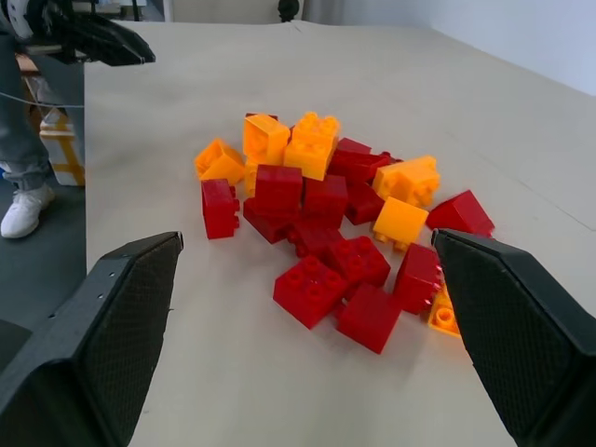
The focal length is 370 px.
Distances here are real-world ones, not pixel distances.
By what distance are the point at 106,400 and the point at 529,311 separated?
74mm

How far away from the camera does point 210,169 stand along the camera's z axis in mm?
298

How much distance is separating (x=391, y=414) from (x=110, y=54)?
0.349 m

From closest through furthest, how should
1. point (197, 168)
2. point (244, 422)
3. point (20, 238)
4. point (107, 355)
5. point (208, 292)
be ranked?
point (107, 355) < point (244, 422) < point (208, 292) < point (197, 168) < point (20, 238)

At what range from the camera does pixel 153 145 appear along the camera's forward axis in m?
0.348

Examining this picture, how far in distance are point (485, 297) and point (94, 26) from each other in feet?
1.164

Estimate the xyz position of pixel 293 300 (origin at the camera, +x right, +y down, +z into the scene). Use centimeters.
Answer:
(0.1, 4.6, 21.6)

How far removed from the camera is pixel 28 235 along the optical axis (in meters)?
1.191

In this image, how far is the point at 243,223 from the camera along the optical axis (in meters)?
0.279

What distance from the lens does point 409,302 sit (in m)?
0.230

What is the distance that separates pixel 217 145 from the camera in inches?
12.33

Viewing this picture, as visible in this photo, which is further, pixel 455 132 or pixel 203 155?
pixel 455 132

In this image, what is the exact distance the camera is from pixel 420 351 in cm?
21.5

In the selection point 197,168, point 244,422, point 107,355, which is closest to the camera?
point 107,355

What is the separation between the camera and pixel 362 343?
21.2cm

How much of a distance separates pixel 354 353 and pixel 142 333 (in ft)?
0.521

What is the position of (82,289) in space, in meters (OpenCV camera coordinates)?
(-0.038, 0.012, 0.066)

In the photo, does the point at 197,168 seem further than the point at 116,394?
Yes

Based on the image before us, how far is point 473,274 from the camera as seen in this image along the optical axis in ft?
0.271

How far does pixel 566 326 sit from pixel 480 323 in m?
0.021

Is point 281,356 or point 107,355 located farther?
point 281,356

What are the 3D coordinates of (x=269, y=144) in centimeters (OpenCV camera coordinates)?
(-1.7, -5.7, 27.4)
